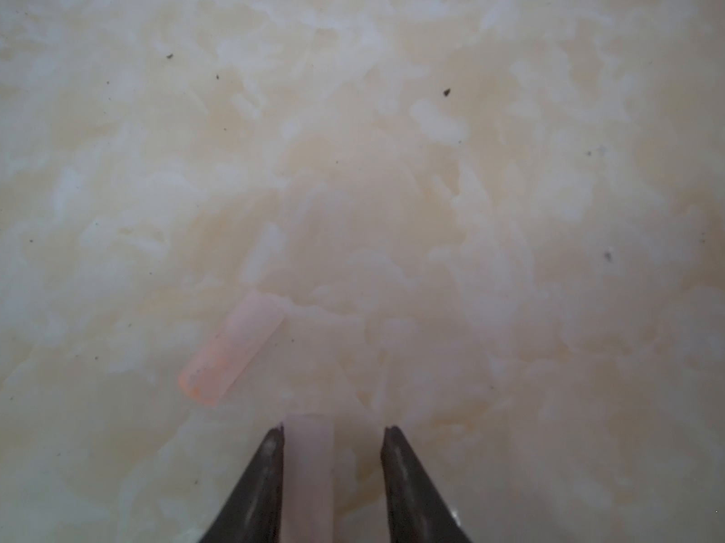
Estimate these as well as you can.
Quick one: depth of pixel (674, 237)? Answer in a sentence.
From the lens, pixel (674, 237) is about 5.1 inches away.
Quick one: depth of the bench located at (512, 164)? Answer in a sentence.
From the lens, the bench located at (512, 164) is about 5.1 inches away.
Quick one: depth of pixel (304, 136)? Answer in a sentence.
From the lens, pixel (304, 136) is about 4.9 inches away.
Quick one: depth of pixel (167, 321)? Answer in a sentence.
From the lens, pixel (167, 321) is about 4.0 inches away.
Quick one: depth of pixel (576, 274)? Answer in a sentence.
From the lens, pixel (576, 274) is about 4.8 inches away.
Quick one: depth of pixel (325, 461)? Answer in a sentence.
From the lens, pixel (325, 461) is about 3.9 inches away.
